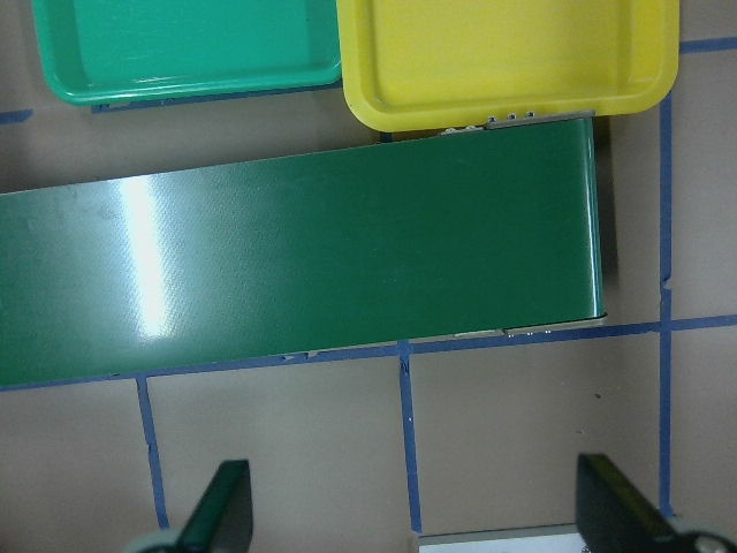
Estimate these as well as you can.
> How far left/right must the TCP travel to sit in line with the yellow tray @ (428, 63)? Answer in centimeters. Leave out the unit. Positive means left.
-3.6
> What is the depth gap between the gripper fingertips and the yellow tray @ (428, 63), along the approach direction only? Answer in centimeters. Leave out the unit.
31.4
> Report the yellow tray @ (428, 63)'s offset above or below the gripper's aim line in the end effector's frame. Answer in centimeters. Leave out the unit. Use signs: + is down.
-20.3
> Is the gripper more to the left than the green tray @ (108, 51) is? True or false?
False.
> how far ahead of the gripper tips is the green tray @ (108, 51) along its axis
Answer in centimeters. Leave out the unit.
31.3
